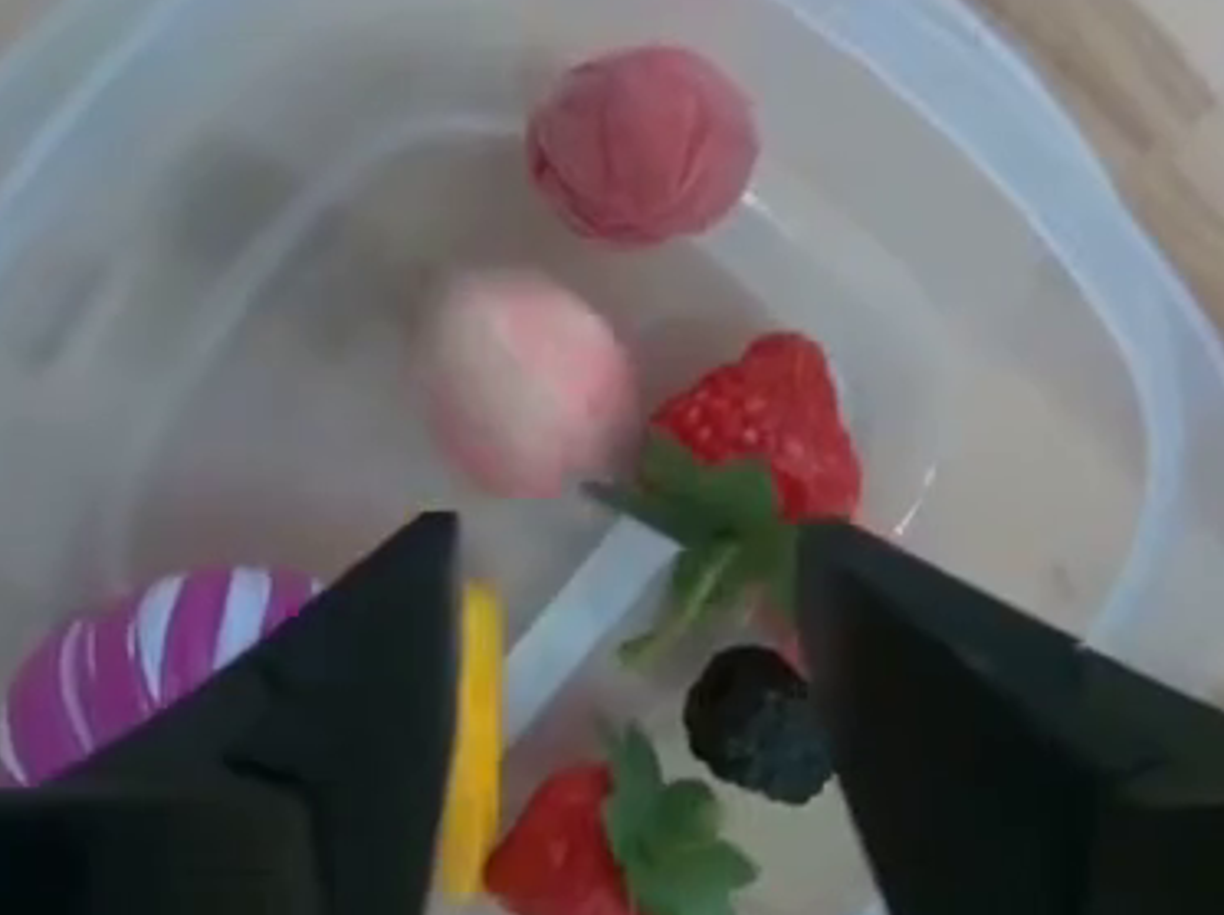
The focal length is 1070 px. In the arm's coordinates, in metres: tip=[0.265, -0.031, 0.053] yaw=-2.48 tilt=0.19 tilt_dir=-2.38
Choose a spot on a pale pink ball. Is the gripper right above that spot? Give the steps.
Pale pink ball: pixel (516, 382)
Spot straight below the gripper: (576, 418)
Gap right in the image: about -0.008 m
Gap up in the image: about 0.006 m
Image right, in the arm's axes = (cos(yaw), sin(yaw)) = (cos(-2.48), sin(-2.48)) = (-0.789, -0.614)
Image up, in the arm's axes = (-sin(yaw), cos(yaw)) = (0.614, -0.789)
Move = gap right * image right + gap up * image up = -0.008 * (-0.789, -0.614) + 0.006 * (0.614, -0.789) = (0.010, 0.000) m
Target = tip + move = (0.265, -0.031) + (0.010, 0.000) = (0.275, -0.031) m
Distance to move = sqrt(0.010^2 + 0.000^2) = 0.010 m
Lined up (within 0.02 m)? 0.010 < 0.02, so yes
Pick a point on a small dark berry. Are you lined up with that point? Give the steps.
Small dark berry: pixel (753, 726)
Spot straight below the gripper: (576, 418)
Gap right in the image: about 0.033 m
Gap up in the image: about -0.062 m
Image right, in the arm's axes = (cos(yaw), sin(yaw)) = (cos(-2.48), sin(-2.48)) = (-0.789, -0.614)
Image up, in the arm's axes = (-sin(yaw), cos(yaw)) = (0.614, -0.789)
Move = gap right * image right + gap up * image up = 0.033 * (-0.789, -0.614) + (-0.062) * (0.614, -0.789) = (-0.064, 0.029) m
Target = tip + move = (0.265, -0.031) + (-0.064, 0.029) = (0.201, -0.002) m
Distance to move = sqrt((-0.064)^2 + 0.029^2) = 0.070 m
Lined up (within 0.02 m)? 0.070 >= 0.02, so no
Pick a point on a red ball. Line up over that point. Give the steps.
Red ball: pixel (641, 139)
Spot straight below the gripper: (576, 418)
Gap right in the image: about 0.009 m
Gap up in the image: about 0.037 m
Image right, in the arm's axes = (cos(yaw), sin(yaw)) = (cos(-2.48), sin(-2.48)) = (-0.789, -0.614)
Image up, in the arm's axes = (-sin(yaw), cos(yaw)) = (0.614, -0.789)
Move = gap right * image right + gap up * image up = 0.009 * (-0.789, -0.614) + 0.037 * (0.614, -0.789) = (0.016, -0.035) m
Target = tip + move = (0.265, -0.031) + (0.016, -0.035) = (0.281, -0.066) m
Distance to move = sqrt(0.016^2 + (-0.035)^2) = 0.038 m
Lined up already (within 0.02 m)? 0.038 >= 0.02, so no
